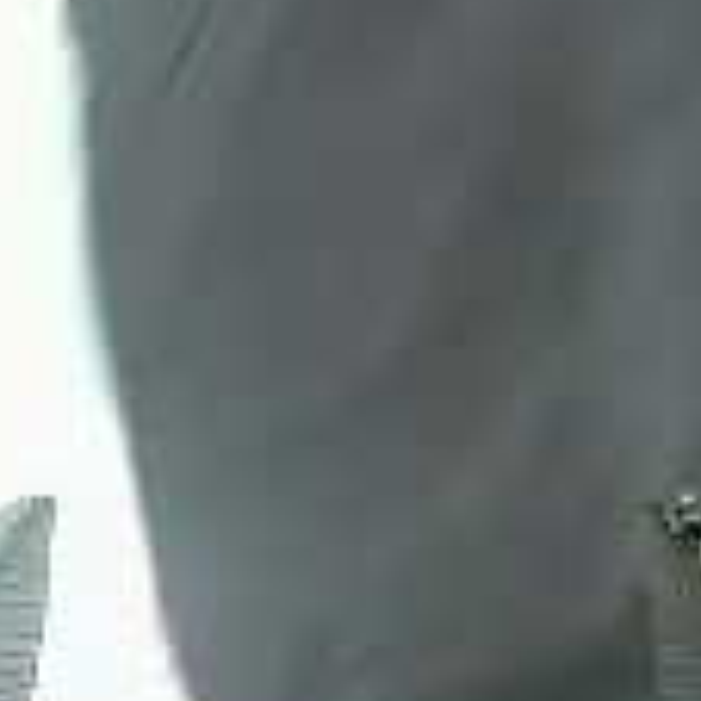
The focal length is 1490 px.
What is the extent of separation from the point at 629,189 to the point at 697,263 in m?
0.031

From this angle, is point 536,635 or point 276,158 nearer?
point 276,158

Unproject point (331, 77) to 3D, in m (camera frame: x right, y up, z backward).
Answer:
(-0.003, 0.050, -0.275)

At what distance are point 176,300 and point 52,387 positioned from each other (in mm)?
27

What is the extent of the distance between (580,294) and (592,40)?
5.6cm

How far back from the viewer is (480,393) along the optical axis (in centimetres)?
32.2

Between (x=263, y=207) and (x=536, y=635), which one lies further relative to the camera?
(x=536, y=635)

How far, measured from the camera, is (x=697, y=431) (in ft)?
1.196

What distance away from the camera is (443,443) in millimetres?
321

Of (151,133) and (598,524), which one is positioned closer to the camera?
(151,133)

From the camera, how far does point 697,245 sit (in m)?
0.341

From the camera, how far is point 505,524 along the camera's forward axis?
34.0cm

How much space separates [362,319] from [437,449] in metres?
0.039

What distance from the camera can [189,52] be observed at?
0.258m

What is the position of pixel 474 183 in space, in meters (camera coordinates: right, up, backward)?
(0.025, 0.034, -0.301)

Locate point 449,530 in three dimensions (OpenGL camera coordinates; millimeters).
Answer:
(22, -40, -332)

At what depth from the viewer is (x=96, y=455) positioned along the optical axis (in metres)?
0.275

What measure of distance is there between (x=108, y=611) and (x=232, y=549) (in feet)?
0.091

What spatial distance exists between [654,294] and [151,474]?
12.6cm

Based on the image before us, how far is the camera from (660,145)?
32.4cm

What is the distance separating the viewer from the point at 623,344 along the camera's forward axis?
1.114 ft
